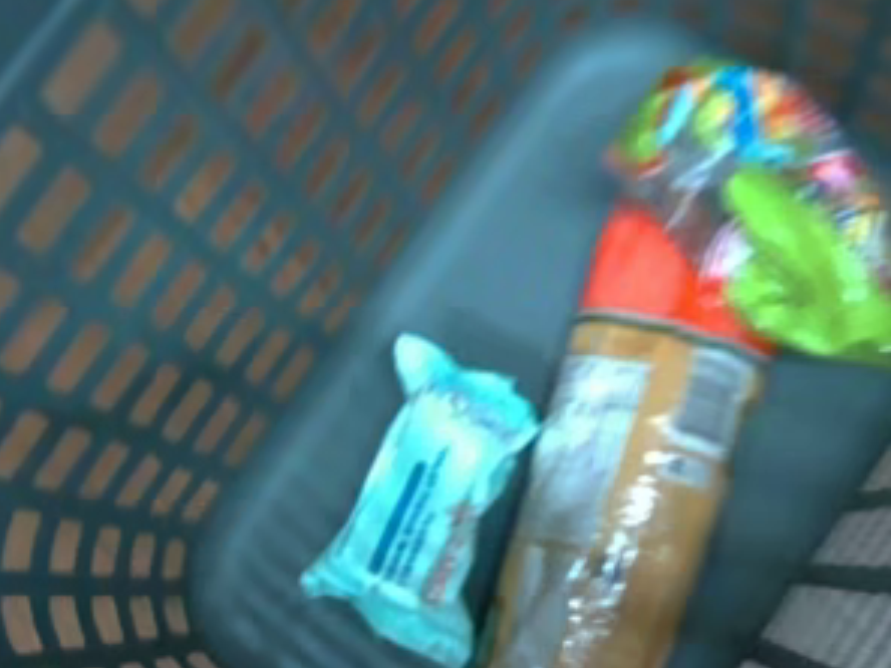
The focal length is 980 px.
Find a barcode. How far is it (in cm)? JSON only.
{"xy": [717, 371], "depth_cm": 40.5}
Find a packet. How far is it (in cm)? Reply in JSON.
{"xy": [392, 567], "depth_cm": 39.8}
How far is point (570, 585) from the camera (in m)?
0.390
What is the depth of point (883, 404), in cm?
42.0
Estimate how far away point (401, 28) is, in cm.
35.7
